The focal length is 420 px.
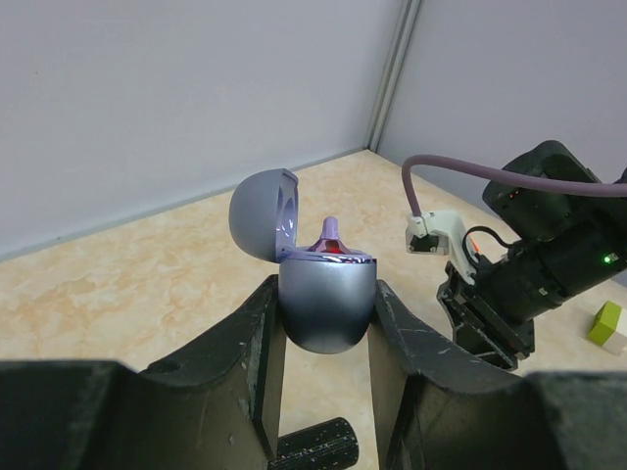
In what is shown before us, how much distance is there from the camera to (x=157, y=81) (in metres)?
0.54

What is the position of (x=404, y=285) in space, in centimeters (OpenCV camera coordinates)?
(12.2, 6.8, 56.6)

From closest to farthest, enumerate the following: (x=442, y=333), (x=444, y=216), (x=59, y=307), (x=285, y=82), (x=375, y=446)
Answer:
(x=375, y=446) → (x=444, y=216) → (x=59, y=307) → (x=442, y=333) → (x=285, y=82)

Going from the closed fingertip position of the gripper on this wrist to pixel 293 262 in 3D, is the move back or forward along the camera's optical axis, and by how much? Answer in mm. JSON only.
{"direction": "back", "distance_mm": 39}

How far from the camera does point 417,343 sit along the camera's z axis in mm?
87

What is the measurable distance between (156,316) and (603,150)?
0.73 meters

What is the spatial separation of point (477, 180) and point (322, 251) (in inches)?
31.90

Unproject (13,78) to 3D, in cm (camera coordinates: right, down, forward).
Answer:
(-29.8, -15.5, 42.4)

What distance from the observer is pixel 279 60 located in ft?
2.18

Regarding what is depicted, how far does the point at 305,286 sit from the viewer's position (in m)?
0.11

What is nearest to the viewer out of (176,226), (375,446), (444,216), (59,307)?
(375,446)

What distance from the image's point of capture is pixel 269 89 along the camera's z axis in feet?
2.24

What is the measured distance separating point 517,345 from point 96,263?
0.45 meters

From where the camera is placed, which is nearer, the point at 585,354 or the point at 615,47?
the point at 585,354

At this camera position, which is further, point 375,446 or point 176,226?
point 176,226

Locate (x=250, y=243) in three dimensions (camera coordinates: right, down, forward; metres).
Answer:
(-0.017, 0.002, 0.115)

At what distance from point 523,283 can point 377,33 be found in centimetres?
62.7

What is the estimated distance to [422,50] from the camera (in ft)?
2.76

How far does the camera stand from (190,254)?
0.54 m

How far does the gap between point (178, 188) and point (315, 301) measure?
583 millimetres

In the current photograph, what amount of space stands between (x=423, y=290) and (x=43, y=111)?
496 mm

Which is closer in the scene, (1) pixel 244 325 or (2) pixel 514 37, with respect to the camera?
(1) pixel 244 325

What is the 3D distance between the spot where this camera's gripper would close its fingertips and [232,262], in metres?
0.40

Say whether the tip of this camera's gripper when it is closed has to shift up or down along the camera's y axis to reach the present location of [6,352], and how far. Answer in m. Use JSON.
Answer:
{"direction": "down", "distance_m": 0.086}

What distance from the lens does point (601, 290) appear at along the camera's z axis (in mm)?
646

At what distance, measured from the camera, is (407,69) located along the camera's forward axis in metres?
0.88

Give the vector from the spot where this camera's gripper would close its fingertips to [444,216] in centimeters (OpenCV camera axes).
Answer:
(11.7, -3.6, 24.0)
